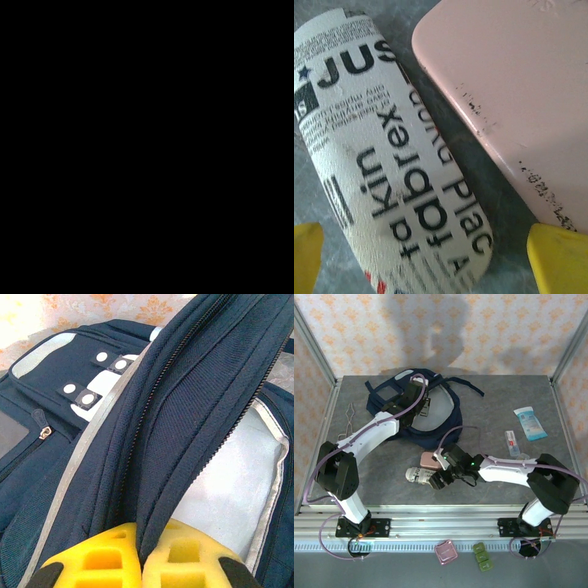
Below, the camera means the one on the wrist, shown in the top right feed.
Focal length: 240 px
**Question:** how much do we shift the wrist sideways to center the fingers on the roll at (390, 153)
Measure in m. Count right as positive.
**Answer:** -0.016

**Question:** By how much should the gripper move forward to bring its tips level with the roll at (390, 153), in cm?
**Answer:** 2.1

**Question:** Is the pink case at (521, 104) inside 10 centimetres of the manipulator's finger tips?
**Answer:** Yes

